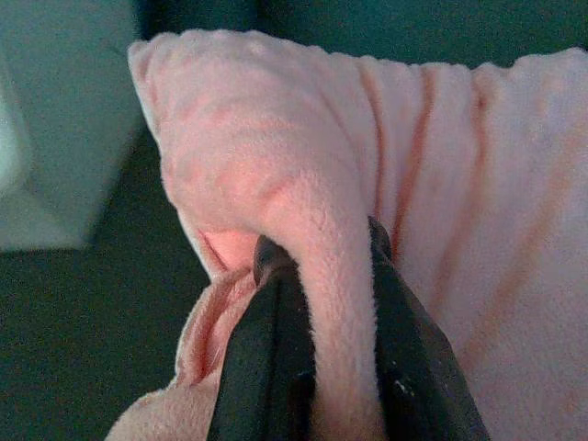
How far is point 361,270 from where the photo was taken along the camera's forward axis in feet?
0.203

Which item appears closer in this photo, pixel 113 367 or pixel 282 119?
pixel 282 119

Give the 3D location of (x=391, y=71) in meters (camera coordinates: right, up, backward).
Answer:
(0.032, 0.051, -0.126)

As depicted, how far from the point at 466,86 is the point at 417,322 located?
0.317ft

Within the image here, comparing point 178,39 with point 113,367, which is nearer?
point 178,39

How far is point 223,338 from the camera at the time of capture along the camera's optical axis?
0.093m

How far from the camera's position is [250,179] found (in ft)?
0.238

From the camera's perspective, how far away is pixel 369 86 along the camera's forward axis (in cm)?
12.4

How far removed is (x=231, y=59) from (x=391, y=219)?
0.229 feet

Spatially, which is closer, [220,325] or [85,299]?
[220,325]

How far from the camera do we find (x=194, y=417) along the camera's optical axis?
0.070m

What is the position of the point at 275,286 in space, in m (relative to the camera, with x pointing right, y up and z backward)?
(-0.004, -0.011, -0.065)

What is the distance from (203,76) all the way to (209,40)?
0.028 metres

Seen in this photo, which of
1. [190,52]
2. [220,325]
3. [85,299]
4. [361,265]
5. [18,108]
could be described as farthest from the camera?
[85,299]

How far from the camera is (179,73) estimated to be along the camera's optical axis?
0.127 m

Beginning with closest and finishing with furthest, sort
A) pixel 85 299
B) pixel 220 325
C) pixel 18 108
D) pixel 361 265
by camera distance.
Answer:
pixel 361 265 < pixel 220 325 < pixel 18 108 < pixel 85 299

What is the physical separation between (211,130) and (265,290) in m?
0.047

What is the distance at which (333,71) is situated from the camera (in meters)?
0.126

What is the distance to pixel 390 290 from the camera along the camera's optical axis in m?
0.064

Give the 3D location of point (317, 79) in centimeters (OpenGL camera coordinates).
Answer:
(0.6, 4.6, -12.1)

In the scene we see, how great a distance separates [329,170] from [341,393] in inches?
1.46

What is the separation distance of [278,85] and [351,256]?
0.060 metres

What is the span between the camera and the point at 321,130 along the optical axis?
8.5 centimetres
